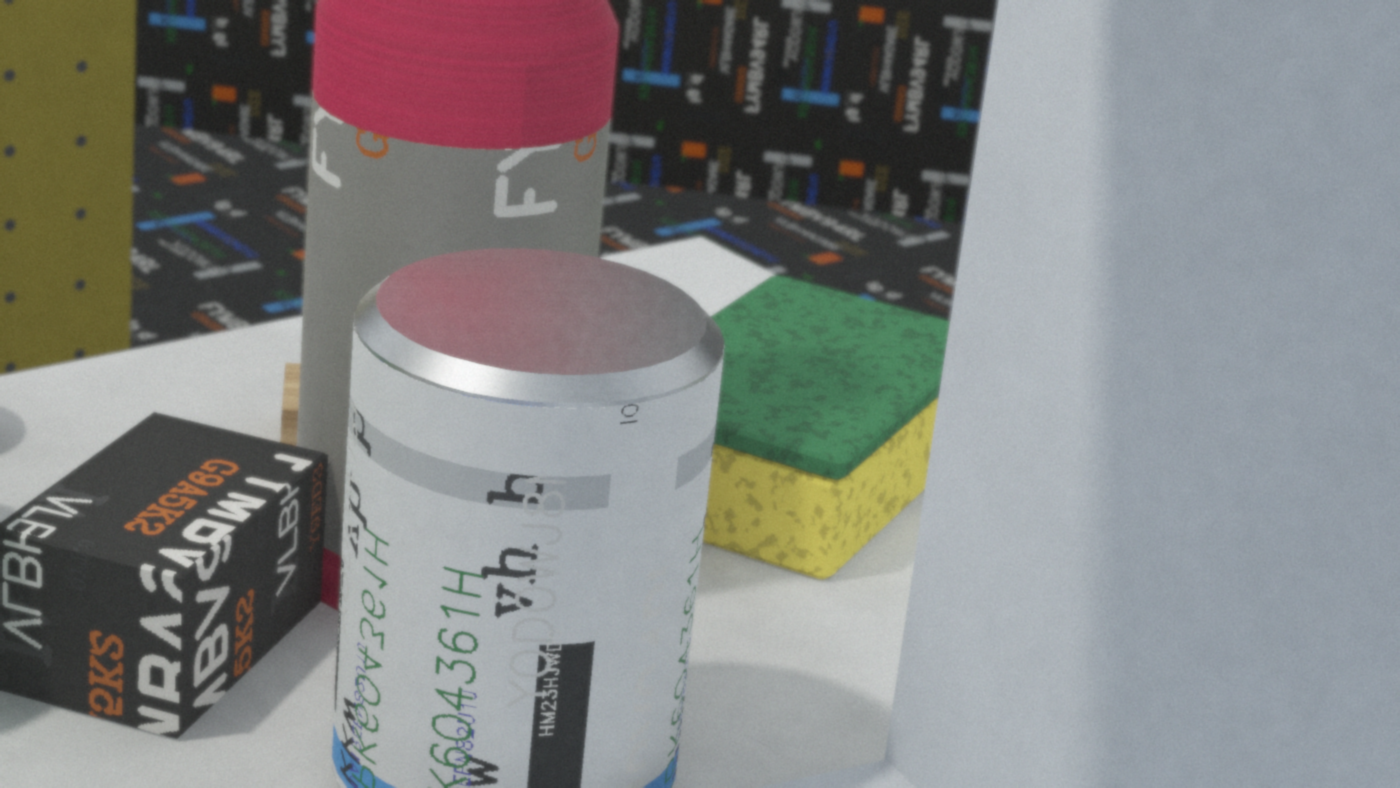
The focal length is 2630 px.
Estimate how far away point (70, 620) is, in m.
0.566
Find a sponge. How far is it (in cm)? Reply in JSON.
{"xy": [819, 422], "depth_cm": 67.3}
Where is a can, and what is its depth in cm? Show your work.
Pixel: (521, 523)
Endpoints: (344, 513), (702, 532)
Size in the image = sqrt((702 - 344)**2 + (532 - 513)**2) = 359 px
Real size ~ 7.2 cm
Depth = focal length * real size / size in the image = 2630 * 7.2 / 359 = 52.7 cm
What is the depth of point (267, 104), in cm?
317.2
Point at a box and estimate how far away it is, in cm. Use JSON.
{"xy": [160, 572], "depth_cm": 55.4}
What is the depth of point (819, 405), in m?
0.683
